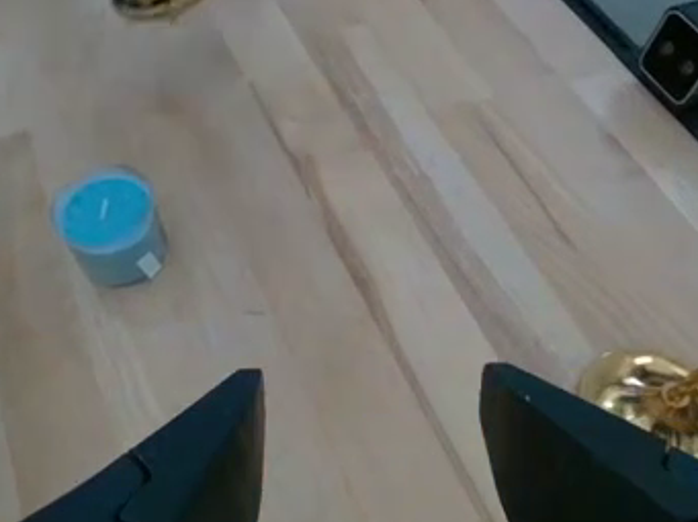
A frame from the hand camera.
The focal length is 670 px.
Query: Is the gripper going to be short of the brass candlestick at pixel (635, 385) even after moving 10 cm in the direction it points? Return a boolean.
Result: true
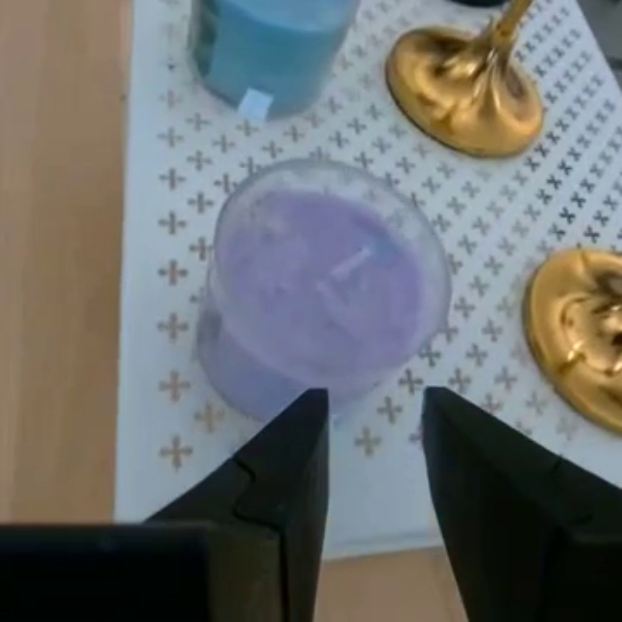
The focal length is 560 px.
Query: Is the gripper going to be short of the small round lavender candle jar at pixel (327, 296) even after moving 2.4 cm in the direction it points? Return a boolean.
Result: false
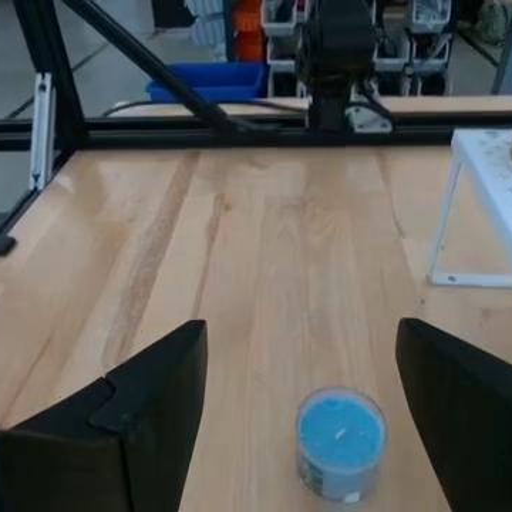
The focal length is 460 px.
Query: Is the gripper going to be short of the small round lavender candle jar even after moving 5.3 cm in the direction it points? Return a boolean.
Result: true
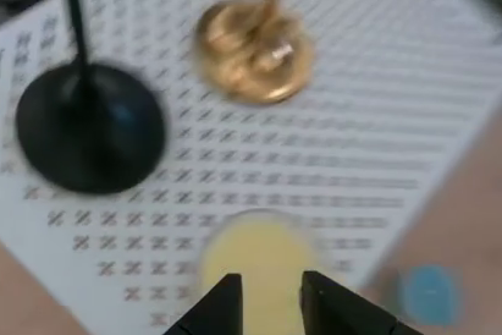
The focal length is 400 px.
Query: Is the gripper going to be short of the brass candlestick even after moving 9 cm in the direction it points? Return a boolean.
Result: true
